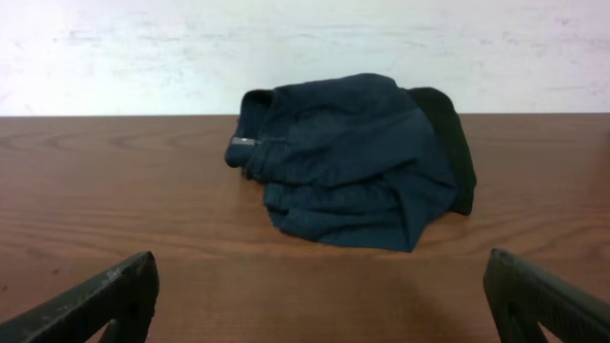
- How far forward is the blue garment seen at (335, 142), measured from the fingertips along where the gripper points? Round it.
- 30 cm
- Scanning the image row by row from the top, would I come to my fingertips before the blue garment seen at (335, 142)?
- no
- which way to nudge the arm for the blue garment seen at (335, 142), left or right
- right
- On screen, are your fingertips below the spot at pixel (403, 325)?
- no
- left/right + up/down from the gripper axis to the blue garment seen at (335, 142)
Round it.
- right 2 cm, down 8 cm
